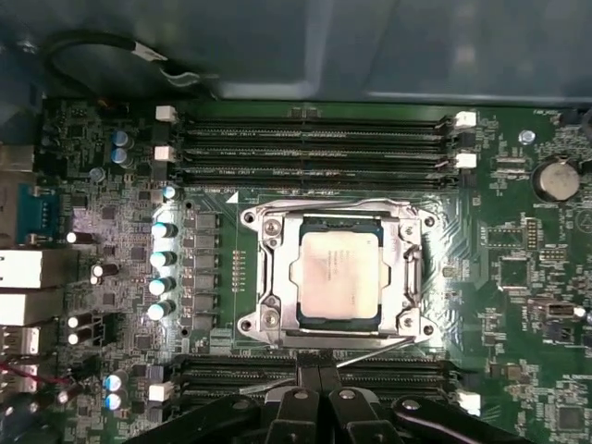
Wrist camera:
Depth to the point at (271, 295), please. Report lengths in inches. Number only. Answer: 7.4
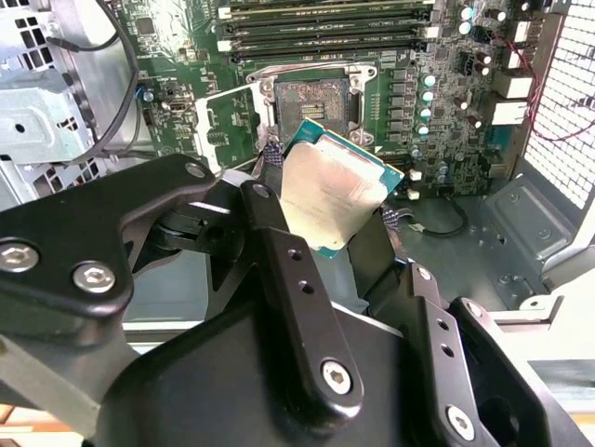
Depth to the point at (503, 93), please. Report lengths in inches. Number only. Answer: 10.8
